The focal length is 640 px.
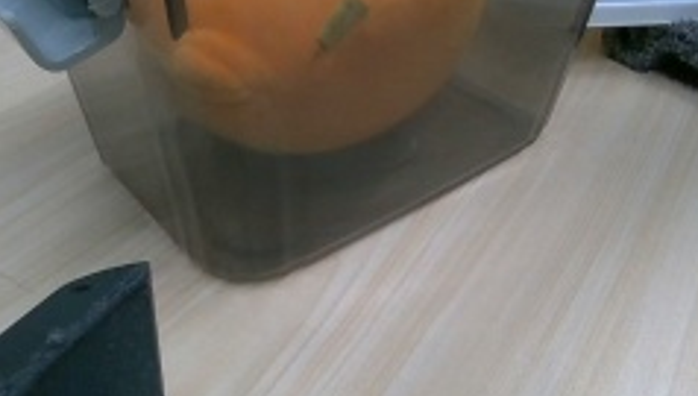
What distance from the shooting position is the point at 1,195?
28.0cm

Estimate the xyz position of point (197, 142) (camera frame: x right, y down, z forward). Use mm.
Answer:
(-45, -16, 195)

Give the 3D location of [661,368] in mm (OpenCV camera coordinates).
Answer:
(110, 60, 215)

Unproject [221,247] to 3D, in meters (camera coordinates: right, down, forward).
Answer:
(-0.045, 0.018, 0.230)

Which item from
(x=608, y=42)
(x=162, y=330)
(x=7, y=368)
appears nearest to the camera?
(x=7, y=368)

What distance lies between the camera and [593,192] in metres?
0.292

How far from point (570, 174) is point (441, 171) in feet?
0.239

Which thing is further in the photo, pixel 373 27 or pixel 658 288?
pixel 658 288

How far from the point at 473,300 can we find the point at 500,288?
1.3 cm

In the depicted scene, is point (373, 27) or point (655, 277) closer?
point (373, 27)

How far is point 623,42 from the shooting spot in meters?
0.396

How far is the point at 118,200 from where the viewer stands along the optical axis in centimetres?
27.9

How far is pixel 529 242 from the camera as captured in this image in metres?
0.265

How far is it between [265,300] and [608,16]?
0.258m

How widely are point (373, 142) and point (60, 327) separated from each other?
16.8cm

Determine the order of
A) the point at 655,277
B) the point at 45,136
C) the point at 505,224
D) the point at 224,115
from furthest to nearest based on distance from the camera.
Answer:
the point at 45,136
the point at 505,224
the point at 655,277
the point at 224,115

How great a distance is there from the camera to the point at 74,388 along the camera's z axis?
72 mm

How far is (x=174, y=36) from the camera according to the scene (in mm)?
164

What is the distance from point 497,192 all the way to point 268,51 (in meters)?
0.148

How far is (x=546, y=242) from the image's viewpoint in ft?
0.869

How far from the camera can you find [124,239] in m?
0.260

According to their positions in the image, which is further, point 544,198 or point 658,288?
point 544,198

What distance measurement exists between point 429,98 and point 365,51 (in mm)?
46
